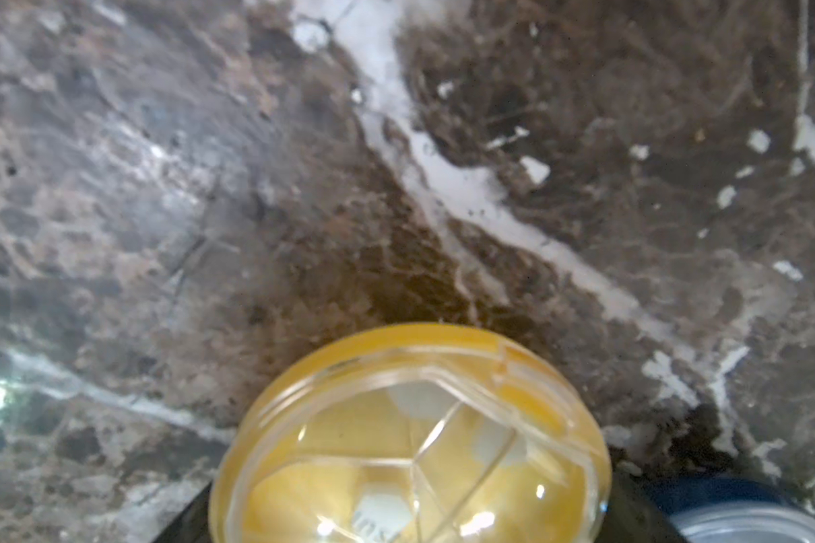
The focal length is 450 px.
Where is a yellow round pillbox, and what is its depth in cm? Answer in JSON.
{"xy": [411, 485], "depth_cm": 9.6}
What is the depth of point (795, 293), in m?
0.097
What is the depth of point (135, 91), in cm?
6.9
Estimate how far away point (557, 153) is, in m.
0.080
